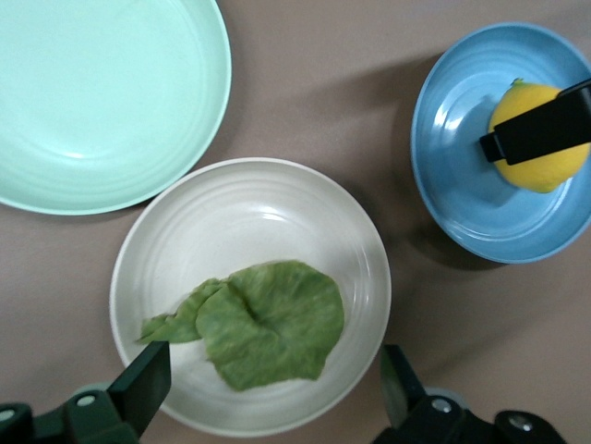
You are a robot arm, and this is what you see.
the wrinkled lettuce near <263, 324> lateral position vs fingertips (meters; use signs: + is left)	0.015
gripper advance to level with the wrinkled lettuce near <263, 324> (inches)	3.8
